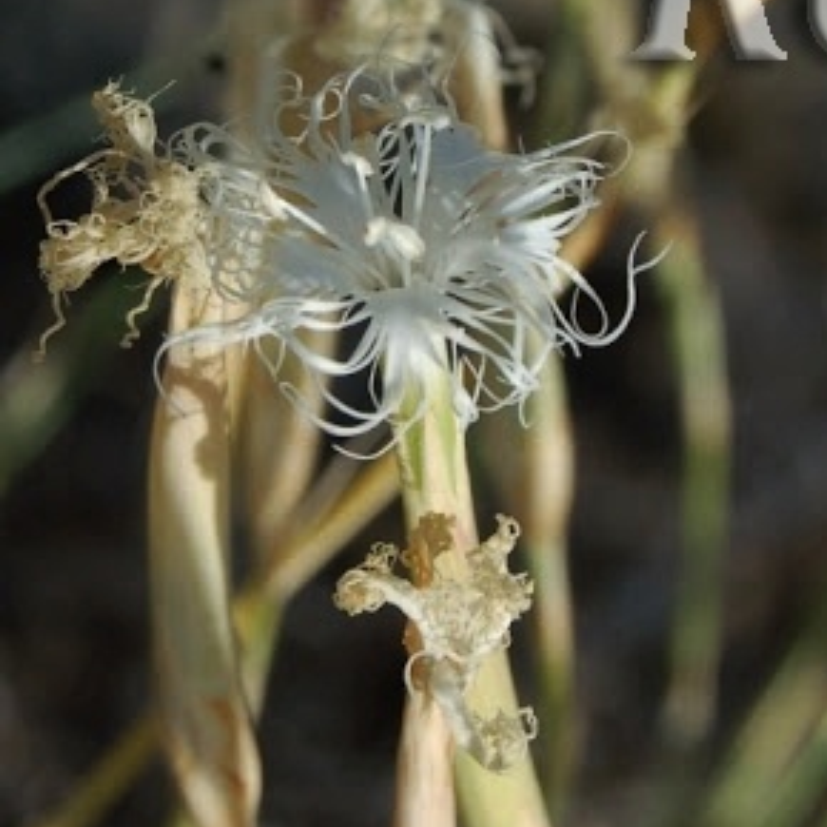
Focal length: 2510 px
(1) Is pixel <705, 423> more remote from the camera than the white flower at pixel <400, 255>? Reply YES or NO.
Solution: YES
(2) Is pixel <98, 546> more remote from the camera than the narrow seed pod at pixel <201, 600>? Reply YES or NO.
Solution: YES
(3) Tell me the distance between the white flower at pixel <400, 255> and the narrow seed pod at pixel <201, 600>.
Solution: About 1.7 centimeters, straight-line.
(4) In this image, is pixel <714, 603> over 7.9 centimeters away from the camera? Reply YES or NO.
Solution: YES
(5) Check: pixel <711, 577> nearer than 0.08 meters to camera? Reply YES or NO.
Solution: NO
